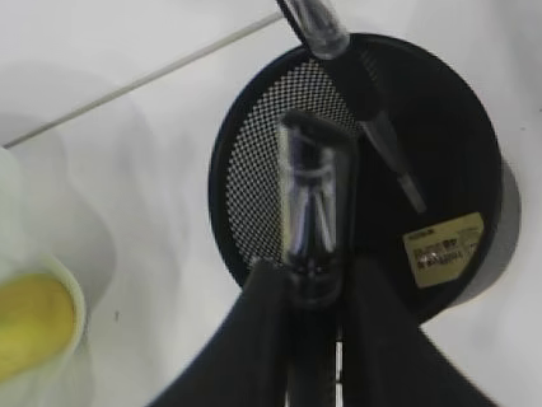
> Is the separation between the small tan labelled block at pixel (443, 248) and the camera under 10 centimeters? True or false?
False
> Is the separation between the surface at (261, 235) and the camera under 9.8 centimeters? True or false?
False
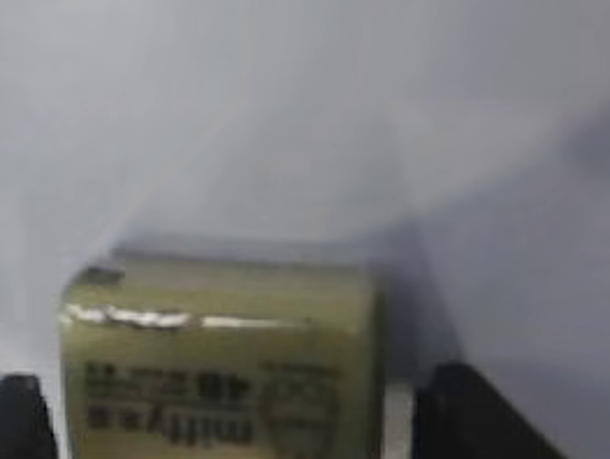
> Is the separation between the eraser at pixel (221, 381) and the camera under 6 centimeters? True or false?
False
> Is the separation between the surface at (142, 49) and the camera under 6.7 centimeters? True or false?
False
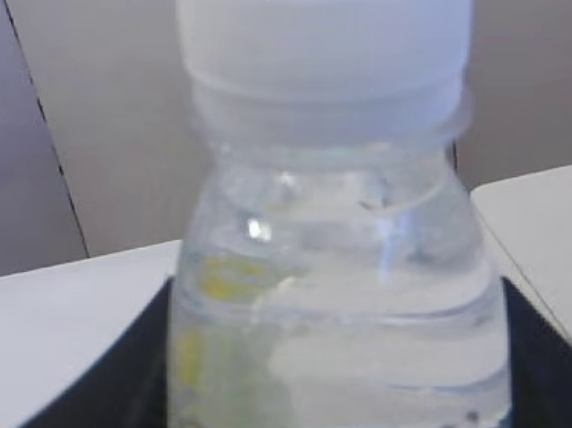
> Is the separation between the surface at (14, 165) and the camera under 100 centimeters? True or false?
False
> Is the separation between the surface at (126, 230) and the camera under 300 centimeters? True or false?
True
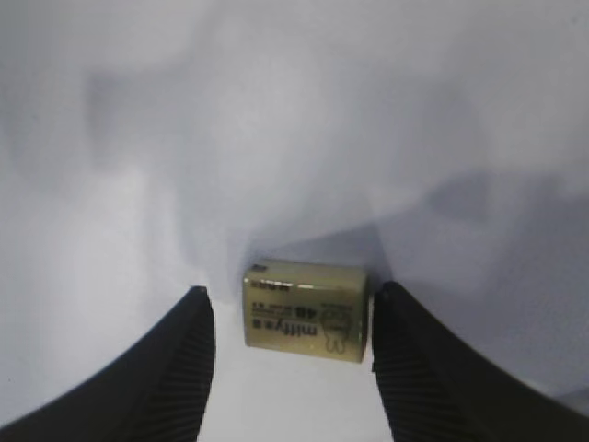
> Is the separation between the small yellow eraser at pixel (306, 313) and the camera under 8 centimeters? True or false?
False
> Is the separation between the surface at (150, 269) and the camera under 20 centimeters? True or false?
True
